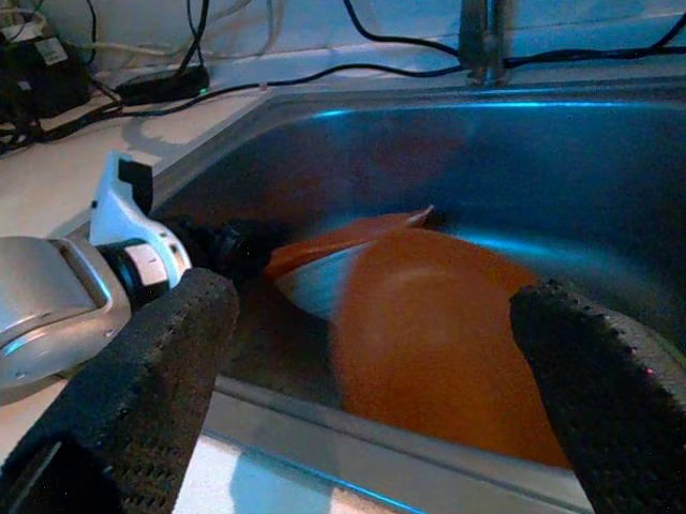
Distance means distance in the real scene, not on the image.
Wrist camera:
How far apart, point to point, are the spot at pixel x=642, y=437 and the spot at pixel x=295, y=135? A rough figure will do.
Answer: 47 cm
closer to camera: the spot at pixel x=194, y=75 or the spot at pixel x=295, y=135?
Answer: the spot at pixel x=295, y=135
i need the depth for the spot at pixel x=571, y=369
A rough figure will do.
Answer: 8 cm
